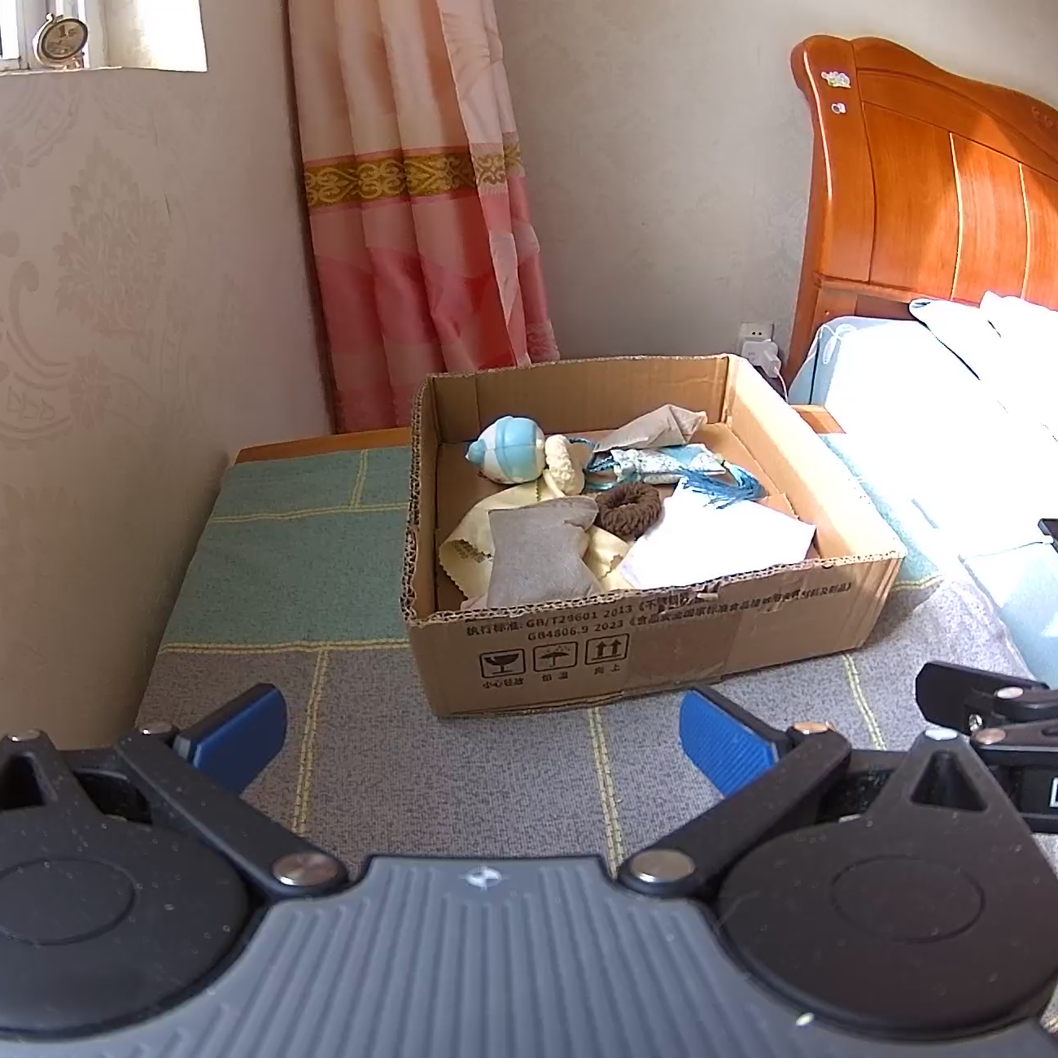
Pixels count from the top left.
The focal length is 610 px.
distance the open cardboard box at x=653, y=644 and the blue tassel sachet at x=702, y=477 Straight line: 6.1in.
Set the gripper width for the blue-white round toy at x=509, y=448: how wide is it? roughly 2.0in
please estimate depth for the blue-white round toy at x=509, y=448 About 15.4in.
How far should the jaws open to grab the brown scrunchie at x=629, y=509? Around 1.5in, I'd say.
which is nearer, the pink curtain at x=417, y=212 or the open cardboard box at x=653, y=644 The open cardboard box is in front.
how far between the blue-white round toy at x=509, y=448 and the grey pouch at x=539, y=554 About 3.7in apart.
